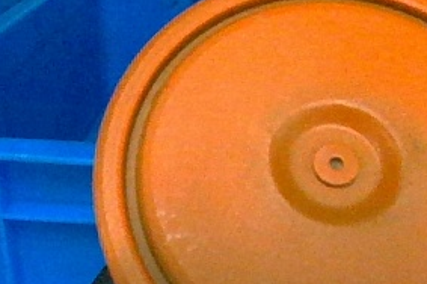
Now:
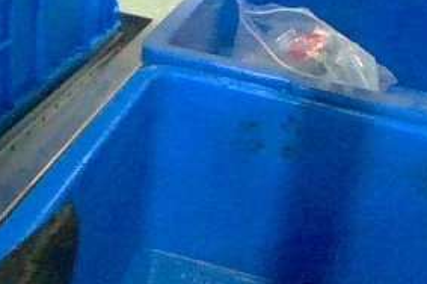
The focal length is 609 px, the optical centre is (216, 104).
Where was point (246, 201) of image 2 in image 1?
hidden
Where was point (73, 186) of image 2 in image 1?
[52, 1]
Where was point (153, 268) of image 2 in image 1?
hidden
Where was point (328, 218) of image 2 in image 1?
hidden
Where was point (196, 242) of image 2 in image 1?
hidden
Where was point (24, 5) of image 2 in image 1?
out of view
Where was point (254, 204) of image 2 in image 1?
hidden
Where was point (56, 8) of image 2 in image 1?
out of view
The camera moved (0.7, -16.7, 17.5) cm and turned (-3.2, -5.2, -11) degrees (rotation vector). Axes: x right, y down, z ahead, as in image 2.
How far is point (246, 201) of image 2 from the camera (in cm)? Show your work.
Match in image 1: hidden, so can't triangulate
Depth ~ 45.4 cm
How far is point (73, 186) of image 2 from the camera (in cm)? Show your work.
Match in image 1: (52, 1)
Lens distortion: small
Without the rotation = (52, 1) rotated by (3.2, 5.2, 11) degrees = (134, -56)
Shift in y = -56 - 186 = -242 px
Pixels from centre = -56 - 104 = -160 px
Depth = (focal length * move down - pixels from centre * move ahead) / shift = (609 * (-16.7) - (-160) * 17.5) / (-242) = (-10170.3 - (-2800)) / (-242) = -7370.3 / (-242) = 30.5 cm
